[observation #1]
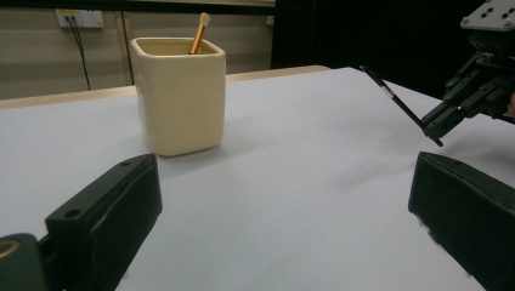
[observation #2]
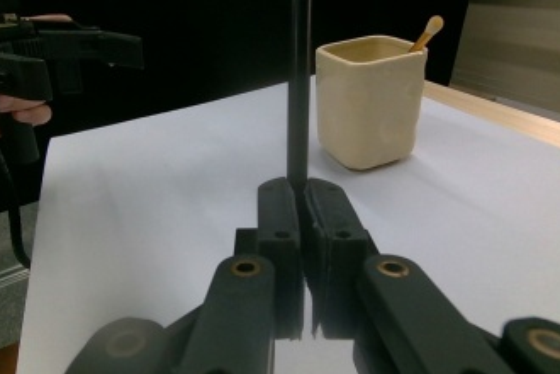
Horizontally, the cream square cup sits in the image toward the right.
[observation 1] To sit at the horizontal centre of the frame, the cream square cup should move right.
